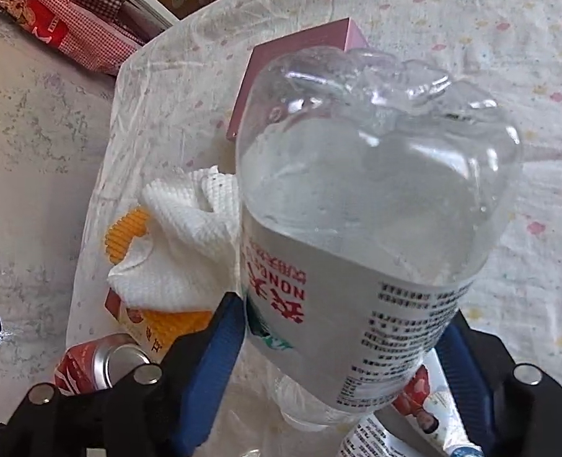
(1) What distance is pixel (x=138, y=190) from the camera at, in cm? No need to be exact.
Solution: 38 centimetres
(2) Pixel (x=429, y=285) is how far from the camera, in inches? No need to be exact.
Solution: 3 inches
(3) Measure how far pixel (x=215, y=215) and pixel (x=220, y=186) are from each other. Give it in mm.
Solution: 26 millimetres
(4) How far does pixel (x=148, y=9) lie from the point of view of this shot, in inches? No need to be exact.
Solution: 35 inches
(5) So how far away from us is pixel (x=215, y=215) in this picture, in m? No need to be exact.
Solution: 0.21 metres
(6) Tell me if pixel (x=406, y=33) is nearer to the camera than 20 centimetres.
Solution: nope
